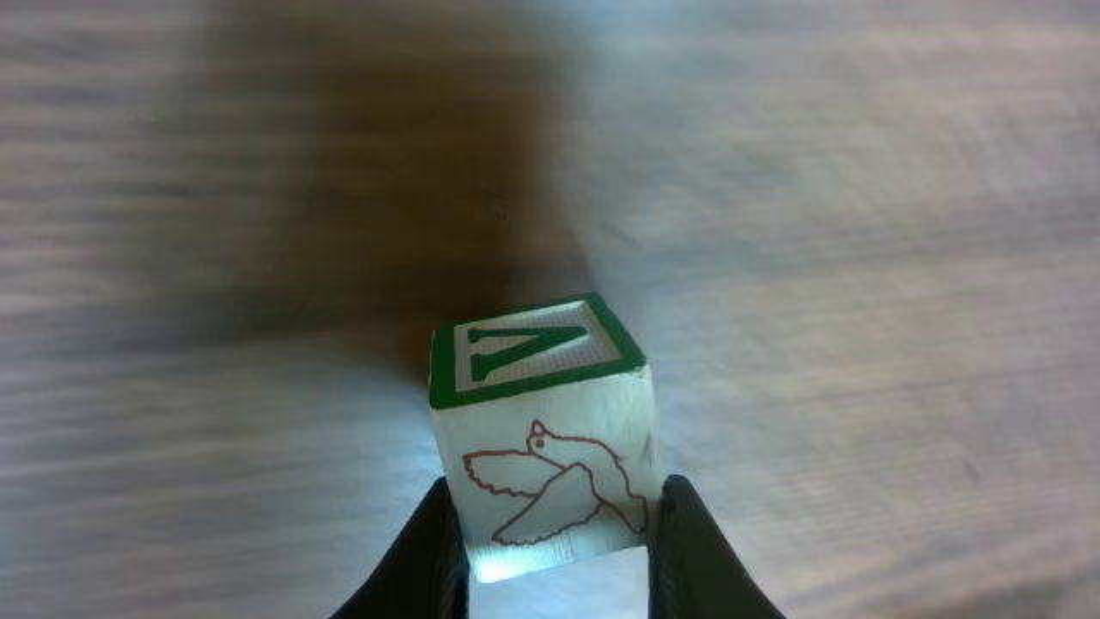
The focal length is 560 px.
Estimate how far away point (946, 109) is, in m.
0.095
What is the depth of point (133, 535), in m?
0.110
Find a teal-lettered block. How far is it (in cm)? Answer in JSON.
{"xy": [543, 406], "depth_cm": 7.5}
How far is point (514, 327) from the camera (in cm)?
9.2
